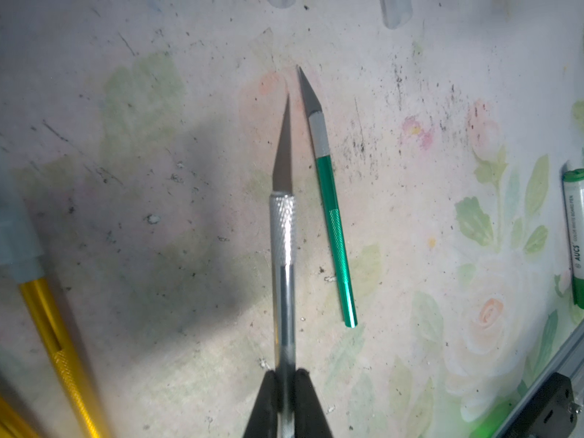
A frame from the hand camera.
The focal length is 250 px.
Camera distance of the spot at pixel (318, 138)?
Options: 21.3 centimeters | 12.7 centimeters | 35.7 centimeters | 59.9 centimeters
12.7 centimeters
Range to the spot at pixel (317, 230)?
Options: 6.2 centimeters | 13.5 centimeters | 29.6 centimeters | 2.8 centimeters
13.5 centimeters
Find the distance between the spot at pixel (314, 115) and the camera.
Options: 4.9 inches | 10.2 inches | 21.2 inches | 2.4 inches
4.9 inches
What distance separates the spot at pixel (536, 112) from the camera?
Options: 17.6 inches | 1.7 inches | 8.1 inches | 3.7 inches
8.1 inches
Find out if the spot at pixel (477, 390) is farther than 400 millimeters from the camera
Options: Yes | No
No
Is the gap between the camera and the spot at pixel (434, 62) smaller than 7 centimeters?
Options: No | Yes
No
